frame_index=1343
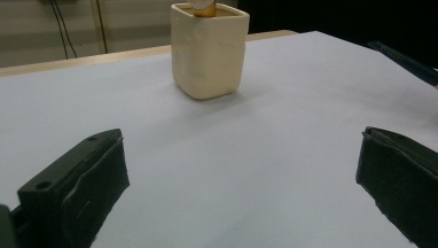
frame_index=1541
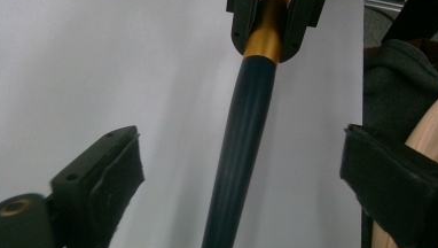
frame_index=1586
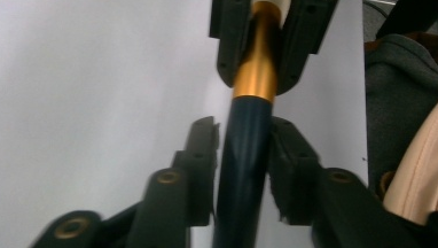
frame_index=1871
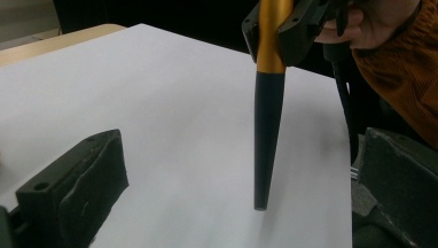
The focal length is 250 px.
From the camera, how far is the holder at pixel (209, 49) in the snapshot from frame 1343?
about 292 mm
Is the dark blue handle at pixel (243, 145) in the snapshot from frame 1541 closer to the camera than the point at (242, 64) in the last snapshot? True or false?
true
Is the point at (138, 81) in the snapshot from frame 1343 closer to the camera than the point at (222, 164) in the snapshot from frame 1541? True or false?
false
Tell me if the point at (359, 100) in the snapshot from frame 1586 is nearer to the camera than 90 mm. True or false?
false
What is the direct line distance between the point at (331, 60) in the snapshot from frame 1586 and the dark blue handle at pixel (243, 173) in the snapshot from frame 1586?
about 144 mm
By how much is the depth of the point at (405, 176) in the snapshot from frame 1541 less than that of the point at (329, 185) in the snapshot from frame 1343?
167 mm
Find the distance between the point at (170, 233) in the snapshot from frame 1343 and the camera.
about 181 mm
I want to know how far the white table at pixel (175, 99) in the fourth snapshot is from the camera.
about 361 mm
